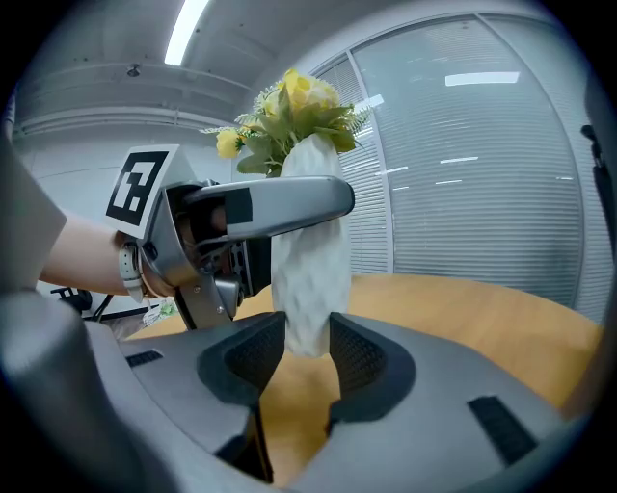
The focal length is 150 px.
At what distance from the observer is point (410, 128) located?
0.524 meters

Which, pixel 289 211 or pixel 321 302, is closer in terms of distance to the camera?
pixel 289 211

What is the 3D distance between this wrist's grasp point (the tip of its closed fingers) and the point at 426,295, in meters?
0.428

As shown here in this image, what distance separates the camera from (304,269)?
0.340 feet

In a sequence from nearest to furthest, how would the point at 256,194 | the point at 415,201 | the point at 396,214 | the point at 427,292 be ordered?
the point at 256,194 < the point at 427,292 < the point at 415,201 < the point at 396,214

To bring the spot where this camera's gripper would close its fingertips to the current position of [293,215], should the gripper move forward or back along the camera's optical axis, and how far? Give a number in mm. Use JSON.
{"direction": "back", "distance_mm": 31}

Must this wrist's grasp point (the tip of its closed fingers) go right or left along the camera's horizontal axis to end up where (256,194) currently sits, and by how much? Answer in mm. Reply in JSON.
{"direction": "left", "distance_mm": 21}

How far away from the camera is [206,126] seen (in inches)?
61.03

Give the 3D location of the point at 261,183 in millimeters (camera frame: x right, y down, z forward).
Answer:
(-26, -32, 74)

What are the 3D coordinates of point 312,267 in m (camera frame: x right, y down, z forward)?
(0.002, 0.018, 0.103)

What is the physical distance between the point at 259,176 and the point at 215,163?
130.3 centimetres

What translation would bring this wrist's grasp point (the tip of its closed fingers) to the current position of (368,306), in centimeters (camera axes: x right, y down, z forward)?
(16.3, 11.8, 24.3)

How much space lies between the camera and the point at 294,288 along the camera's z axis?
105 millimetres

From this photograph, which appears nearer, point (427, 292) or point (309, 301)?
point (309, 301)

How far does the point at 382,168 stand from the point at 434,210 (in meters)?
0.330

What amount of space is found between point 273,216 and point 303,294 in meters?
0.062

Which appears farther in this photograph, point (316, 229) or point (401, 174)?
point (401, 174)

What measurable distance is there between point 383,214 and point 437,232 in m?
0.272

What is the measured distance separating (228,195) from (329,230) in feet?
0.226

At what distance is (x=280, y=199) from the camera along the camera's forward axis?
0.075 m

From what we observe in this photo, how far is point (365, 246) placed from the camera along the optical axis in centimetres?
77.0

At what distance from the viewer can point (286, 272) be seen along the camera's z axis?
0.347 ft

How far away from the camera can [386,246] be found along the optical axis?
0.694 m

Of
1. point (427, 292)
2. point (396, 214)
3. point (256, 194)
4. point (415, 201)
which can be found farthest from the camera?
point (396, 214)

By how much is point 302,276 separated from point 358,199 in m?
0.766

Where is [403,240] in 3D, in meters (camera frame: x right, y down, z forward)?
(0.456, -0.009, 0.636)

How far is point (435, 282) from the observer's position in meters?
0.405
